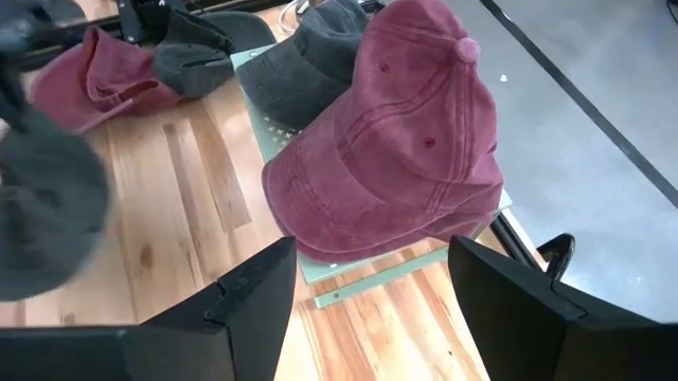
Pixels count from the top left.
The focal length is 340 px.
The picture puts pixel (x=342, y=103) at a depth of 29.2 centimeters.
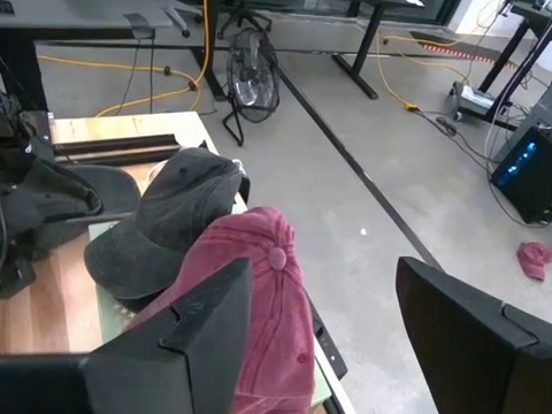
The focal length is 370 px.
The picture puts pixel (x=143, y=305) at a depth of 44.0 centimeters.
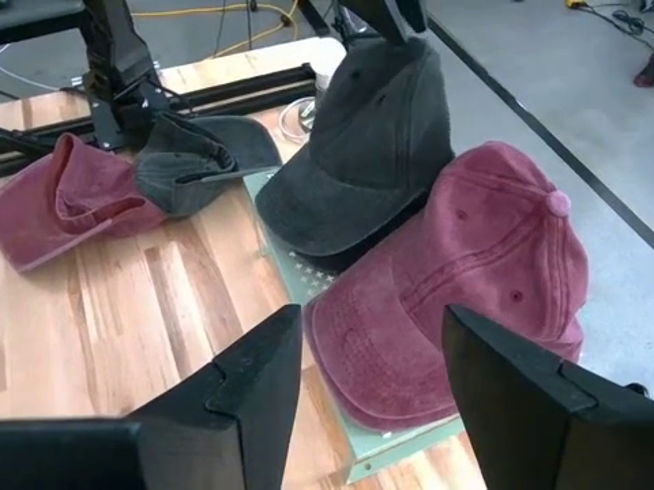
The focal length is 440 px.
The picture puts pixel (x=417, y=219) at a depth of 33.5 centimeters.
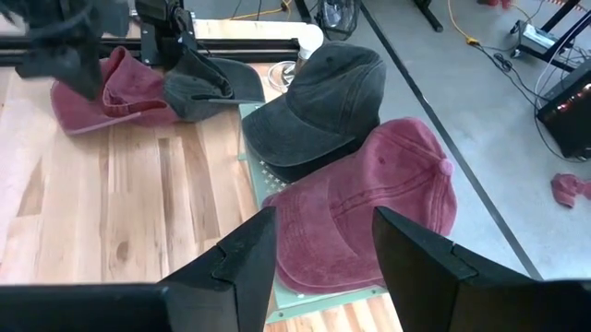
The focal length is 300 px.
The picture puts pixel (x=174, y=19) at a depth of 65.3 centimeters.
